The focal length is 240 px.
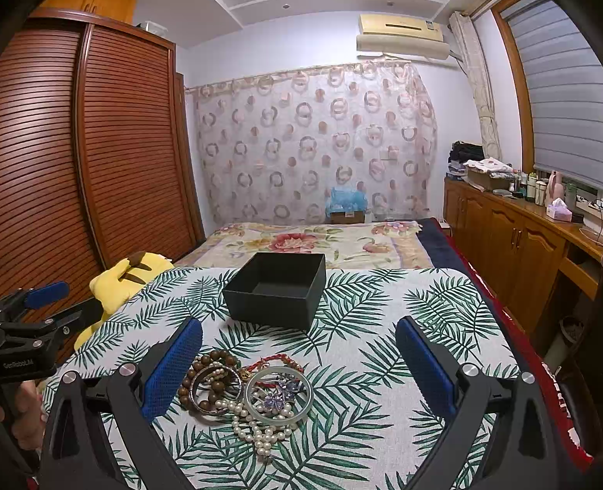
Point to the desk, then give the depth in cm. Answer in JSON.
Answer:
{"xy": [417, 302], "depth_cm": 33.5}

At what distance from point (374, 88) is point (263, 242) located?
1.698 m

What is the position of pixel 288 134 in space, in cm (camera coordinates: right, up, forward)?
(-11.9, 101.9, 203.9)

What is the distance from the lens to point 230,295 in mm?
325

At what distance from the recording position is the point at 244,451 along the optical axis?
0.157 meters

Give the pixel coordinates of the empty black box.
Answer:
(277, 290)

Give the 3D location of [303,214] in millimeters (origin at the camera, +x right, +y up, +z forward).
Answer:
(23, 295, 2299)

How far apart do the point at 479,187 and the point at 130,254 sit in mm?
2218

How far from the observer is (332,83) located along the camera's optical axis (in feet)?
5.915

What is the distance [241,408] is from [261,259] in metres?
0.275

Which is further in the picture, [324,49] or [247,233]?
[324,49]

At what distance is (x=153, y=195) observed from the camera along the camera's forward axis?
42.73 inches

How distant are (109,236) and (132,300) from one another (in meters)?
0.607

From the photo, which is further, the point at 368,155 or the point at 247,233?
the point at 368,155

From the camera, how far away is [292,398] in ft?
0.685

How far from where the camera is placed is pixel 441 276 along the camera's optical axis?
0.389m

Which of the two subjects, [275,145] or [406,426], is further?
[275,145]

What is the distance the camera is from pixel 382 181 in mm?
2070

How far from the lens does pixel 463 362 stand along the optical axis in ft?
0.701
